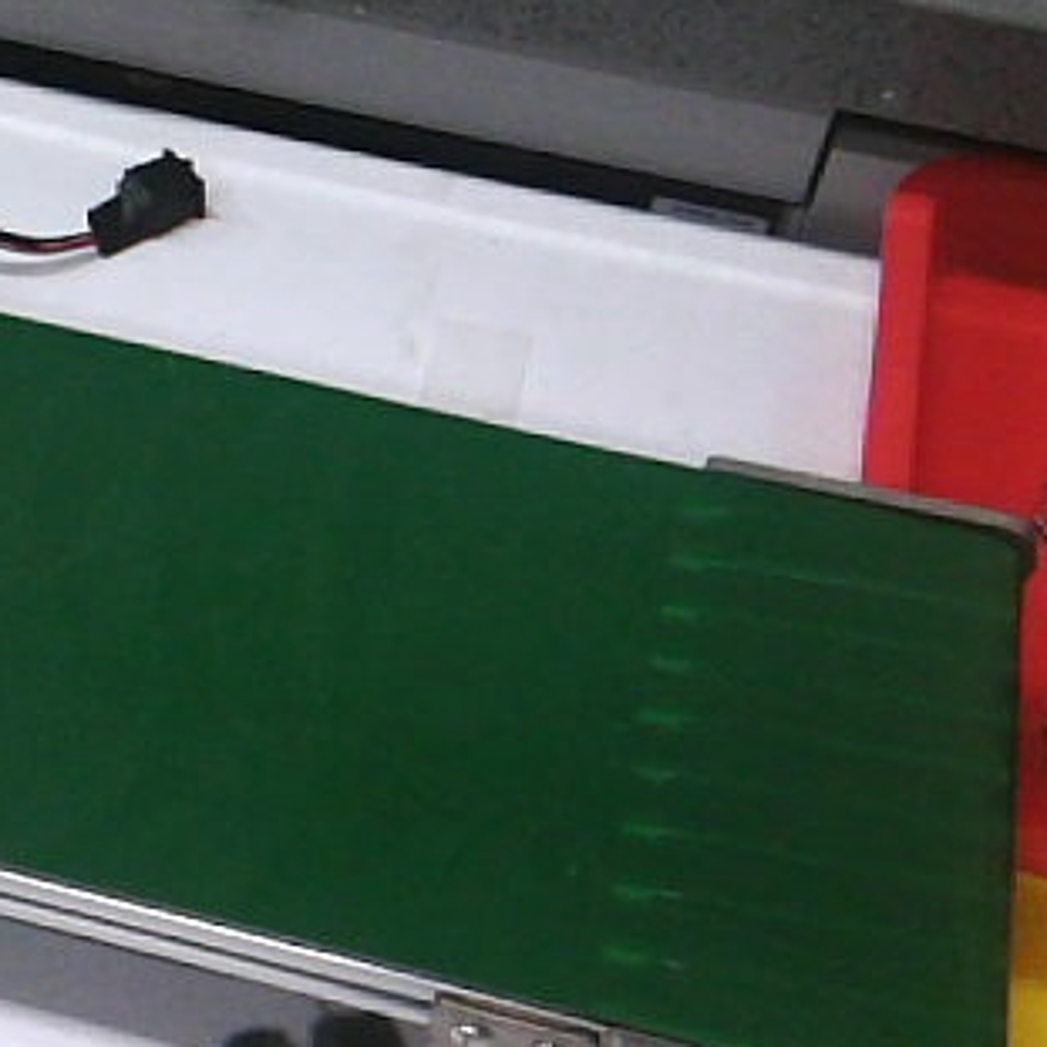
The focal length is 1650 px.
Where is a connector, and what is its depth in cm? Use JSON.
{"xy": [159, 193], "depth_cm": 53.8}
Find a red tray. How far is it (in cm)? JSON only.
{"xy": [1035, 277], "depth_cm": 53.0}
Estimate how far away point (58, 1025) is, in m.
0.39
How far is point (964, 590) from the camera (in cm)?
38.1
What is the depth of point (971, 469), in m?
0.49
